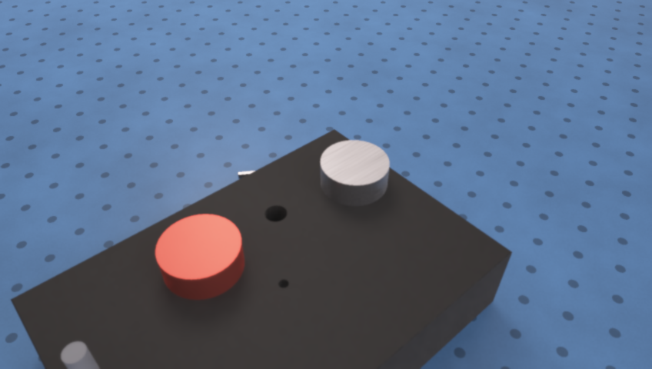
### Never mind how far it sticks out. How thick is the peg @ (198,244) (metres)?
0.032

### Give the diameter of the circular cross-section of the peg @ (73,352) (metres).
0.007

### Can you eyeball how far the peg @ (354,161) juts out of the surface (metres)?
0.013

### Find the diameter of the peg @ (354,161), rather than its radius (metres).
0.031

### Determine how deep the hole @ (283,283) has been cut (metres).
0.003

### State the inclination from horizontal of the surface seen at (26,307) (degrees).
0

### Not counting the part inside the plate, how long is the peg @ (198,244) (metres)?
0.013

